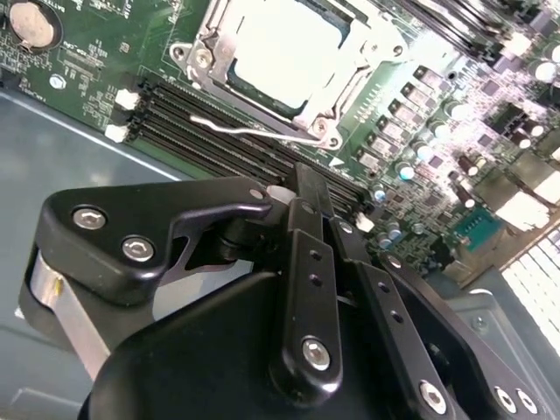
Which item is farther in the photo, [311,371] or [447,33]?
[447,33]

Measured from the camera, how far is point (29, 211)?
139 mm

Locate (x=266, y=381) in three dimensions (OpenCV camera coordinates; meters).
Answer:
(-0.002, 0.031, 0.061)

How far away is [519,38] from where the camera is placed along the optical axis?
15.0cm

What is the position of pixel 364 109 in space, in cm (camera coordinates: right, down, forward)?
(4.6, -5.3, 18.6)

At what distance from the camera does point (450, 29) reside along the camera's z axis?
0.533 ft

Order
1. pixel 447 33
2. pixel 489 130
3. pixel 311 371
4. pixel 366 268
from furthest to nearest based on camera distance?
pixel 489 130 → pixel 447 33 → pixel 366 268 → pixel 311 371

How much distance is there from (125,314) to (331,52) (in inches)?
5.79

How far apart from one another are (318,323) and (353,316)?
0.068ft

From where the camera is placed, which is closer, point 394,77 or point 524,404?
point 524,404

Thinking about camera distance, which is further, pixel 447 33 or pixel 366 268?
pixel 447 33

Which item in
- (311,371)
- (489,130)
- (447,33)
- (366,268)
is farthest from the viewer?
(489,130)

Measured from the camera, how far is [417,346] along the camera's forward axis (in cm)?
7.6

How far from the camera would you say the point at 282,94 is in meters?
0.18

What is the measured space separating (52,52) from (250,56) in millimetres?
104

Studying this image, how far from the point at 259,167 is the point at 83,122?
10.4 cm

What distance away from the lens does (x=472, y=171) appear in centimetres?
19.1

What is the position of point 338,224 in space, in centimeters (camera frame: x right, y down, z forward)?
(2.1, 0.6, 12.3)

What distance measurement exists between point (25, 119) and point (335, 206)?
0.580 feet

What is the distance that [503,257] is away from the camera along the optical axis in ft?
0.65

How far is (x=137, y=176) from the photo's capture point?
0.630ft

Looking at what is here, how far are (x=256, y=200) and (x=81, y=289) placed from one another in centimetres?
5.5

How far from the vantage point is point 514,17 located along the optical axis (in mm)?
150
